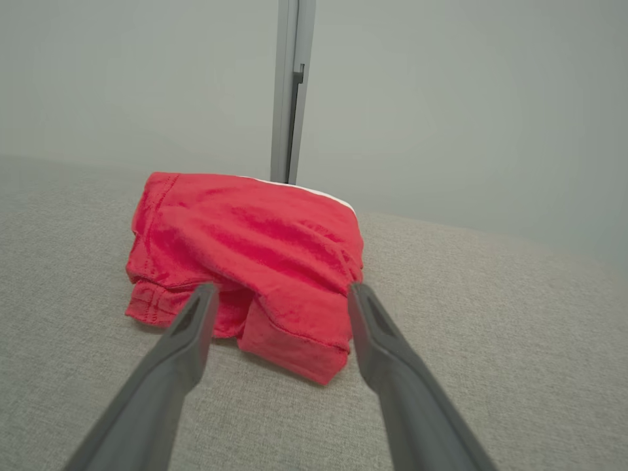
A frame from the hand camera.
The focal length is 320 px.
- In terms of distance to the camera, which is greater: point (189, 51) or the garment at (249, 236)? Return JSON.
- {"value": "point (189, 51)"}
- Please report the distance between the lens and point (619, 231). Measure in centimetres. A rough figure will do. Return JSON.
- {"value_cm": 72}
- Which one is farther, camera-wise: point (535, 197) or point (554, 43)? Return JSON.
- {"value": "point (535, 197)"}
